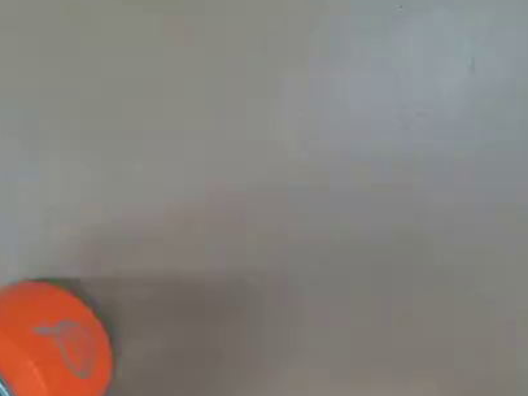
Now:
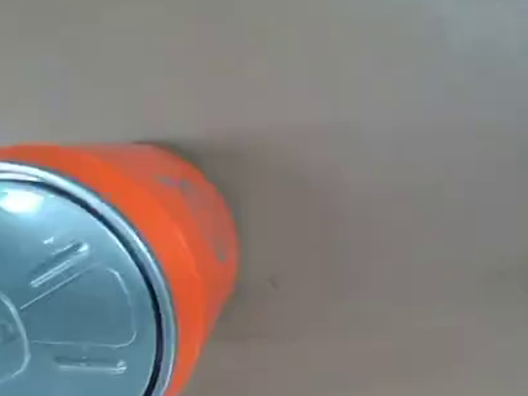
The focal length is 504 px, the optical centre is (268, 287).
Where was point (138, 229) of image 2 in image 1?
[2, 378]
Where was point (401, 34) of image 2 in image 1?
[221, 213]
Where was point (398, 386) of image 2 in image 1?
out of view
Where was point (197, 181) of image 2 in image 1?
[75, 314]
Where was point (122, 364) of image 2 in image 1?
out of view
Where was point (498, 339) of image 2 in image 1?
out of view
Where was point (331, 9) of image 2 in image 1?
[173, 196]
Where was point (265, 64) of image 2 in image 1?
[129, 229]
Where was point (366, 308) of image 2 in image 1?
[207, 395]
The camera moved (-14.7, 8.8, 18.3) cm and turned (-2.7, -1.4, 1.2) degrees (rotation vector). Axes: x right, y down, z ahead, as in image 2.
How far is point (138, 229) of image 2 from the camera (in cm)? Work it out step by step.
Same point in image 1: (2, 378)
Lens distortion: small
Corrected for the turn = (2, 378) rotated by (2.7, 1.4, -1.2) degrees = (21, 358)
Parallax in y = 358 − 229 = 129 px
Pixels from centre = 358 − 287 = 71 px
Depth = (focal length × move down − pixels from centre × move ahead) ÷ parallax = (504 × 8.8 − 71 × 18.3) ÷ 129 = (4435.2 − 1299.3) ÷ 129 = 3135.9 ÷ 129 = 24.3 cm
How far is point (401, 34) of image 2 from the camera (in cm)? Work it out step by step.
Same point in image 1: (221, 213)
Lens distortion: small
Corrected for the turn = (221, 213) rotated by (2.7, 1.4, -1.2) degrees = (231, 190)
Parallax in x = 231 − 401 = -170 px
Pixels from centre = 231 − 268 = -37 px
Depth = (focal length × move right − pixels from centre × move ahead) ÷ parallax = (504 × (-14.7) − (-37) × 18.3) ÷ (-170) = (-7408.8 − (-677.1)) ÷ (-170) = -6731.7 ÷ (-170) = 39.6 cm
